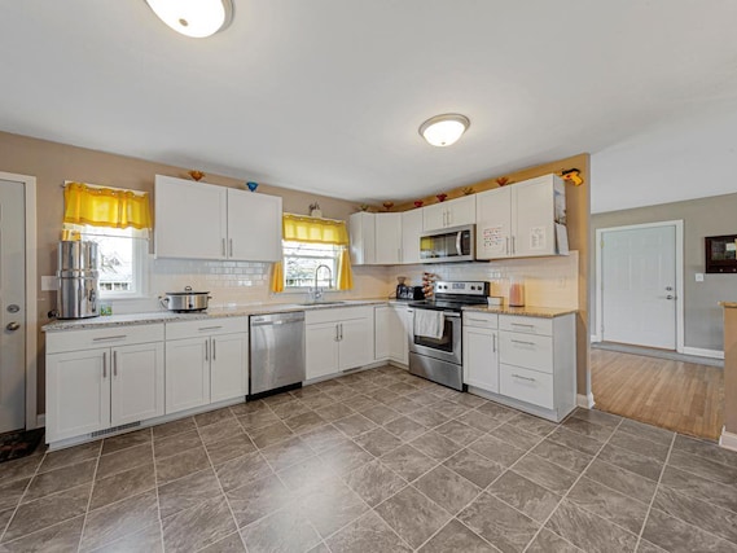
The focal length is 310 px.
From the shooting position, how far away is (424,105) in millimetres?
2143

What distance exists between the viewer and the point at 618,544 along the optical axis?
1.49m

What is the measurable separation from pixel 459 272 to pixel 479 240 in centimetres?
68

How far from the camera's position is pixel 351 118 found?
2301 mm

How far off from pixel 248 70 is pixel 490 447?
2.92 m

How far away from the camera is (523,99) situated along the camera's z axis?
210 centimetres

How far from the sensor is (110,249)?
2.79 meters

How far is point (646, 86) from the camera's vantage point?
6.55 ft

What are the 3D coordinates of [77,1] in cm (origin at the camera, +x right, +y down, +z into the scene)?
(-124, -117, 126)

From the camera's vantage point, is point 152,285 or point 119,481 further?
point 152,285

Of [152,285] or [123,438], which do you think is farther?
[152,285]

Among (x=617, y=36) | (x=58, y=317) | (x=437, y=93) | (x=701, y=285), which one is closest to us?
(x=617, y=36)

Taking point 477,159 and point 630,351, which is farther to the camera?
point 630,351

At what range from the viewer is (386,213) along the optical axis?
464 cm

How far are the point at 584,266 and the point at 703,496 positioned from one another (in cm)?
183

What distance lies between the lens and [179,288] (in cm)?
312

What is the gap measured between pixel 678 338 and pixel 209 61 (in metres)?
6.71

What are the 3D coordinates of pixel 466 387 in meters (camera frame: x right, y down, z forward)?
(1.04, 1.19, 3.38)

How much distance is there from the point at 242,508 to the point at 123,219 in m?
2.61

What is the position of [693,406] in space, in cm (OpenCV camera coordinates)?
(299, 120, 304)

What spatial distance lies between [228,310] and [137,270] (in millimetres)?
922

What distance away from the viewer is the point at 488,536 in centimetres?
151

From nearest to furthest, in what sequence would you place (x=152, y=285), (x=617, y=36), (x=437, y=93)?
(x=617, y=36)
(x=437, y=93)
(x=152, y=285)
